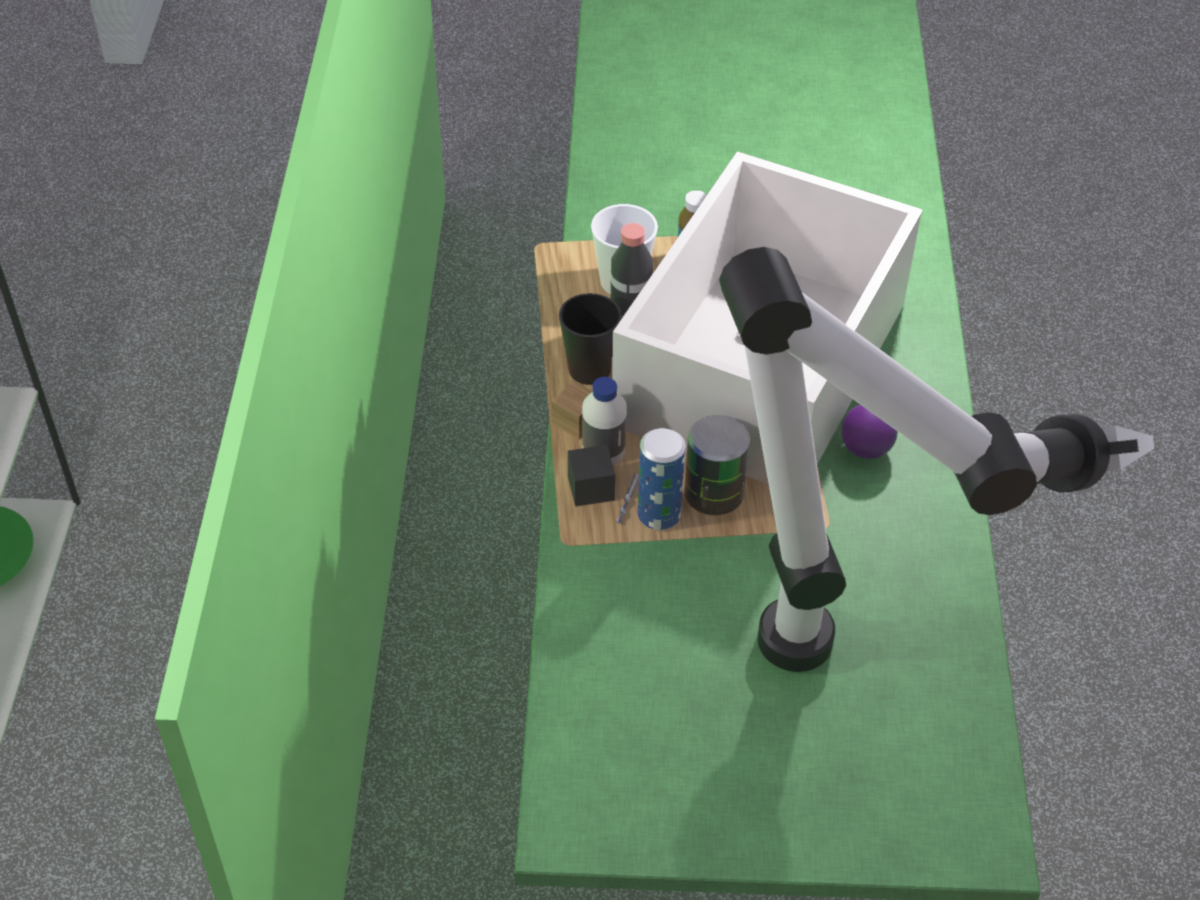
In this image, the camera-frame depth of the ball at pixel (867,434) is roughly 7 feet.
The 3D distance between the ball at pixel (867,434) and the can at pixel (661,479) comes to 1 foot.
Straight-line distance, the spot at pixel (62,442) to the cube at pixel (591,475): 5 feet.
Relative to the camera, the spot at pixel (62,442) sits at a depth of 11 feet.
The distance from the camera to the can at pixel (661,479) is 7 feet.
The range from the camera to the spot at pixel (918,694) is 7 feet.
